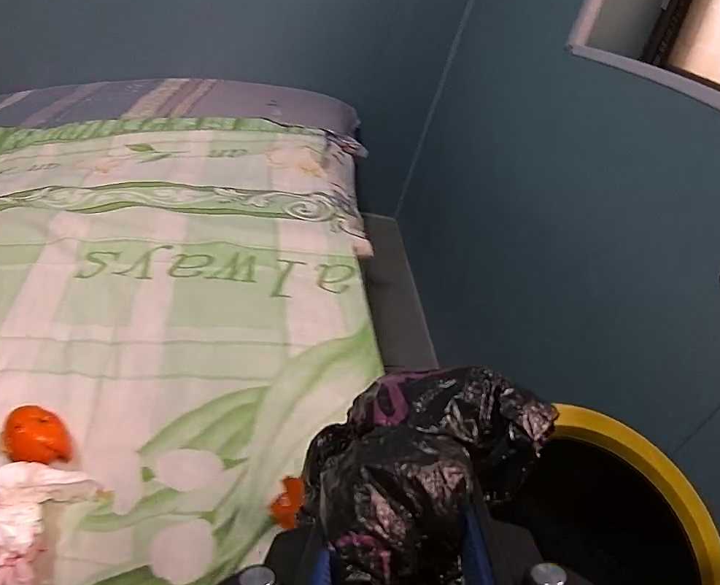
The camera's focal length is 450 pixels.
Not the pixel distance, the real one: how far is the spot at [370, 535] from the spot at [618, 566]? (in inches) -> Best guess: 15.6 in.
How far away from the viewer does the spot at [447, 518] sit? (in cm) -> Its depth is about 8.8 cm.
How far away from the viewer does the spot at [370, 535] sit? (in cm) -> Its depth is about 8.6 cm.
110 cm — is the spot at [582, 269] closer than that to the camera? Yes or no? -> yes
